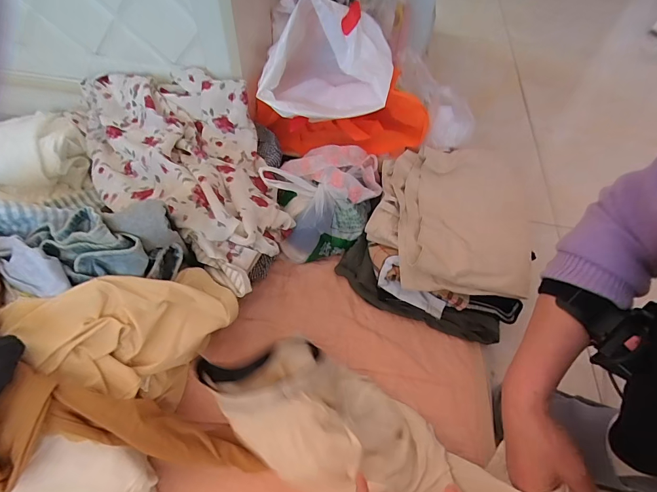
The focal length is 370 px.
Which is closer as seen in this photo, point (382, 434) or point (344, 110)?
point (382, 434)

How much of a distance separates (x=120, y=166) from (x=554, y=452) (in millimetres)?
701

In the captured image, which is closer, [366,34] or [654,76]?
[366,34]

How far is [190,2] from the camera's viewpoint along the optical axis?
584 mm

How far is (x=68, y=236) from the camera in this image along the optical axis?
0.386 meters

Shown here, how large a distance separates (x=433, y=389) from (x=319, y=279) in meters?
0.242

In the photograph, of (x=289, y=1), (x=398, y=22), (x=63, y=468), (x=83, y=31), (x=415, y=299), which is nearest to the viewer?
(x=63, y=468)

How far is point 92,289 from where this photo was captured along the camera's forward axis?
0.387m

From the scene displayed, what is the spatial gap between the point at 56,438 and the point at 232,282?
241 mm

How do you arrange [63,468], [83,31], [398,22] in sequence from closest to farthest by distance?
1. [63,468]
2. [83,31]
3. [398,22]

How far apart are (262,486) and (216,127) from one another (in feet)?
1.810

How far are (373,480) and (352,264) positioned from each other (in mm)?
307

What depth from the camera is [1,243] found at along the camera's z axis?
475 mm

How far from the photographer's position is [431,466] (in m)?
0.426

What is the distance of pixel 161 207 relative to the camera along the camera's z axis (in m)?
0.398

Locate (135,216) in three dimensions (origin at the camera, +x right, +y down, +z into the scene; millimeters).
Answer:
(-202, -31, 383)

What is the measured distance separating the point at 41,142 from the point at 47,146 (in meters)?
0.013

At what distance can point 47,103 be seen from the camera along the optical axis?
73.5 centimetres

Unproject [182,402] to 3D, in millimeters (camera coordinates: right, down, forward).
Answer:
(-199, 214, 497)

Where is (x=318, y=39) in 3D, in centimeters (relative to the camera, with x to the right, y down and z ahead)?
(-1.7, -36.5, 64.6)

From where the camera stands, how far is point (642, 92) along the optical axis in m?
1.206

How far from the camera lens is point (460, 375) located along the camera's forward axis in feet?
1.756
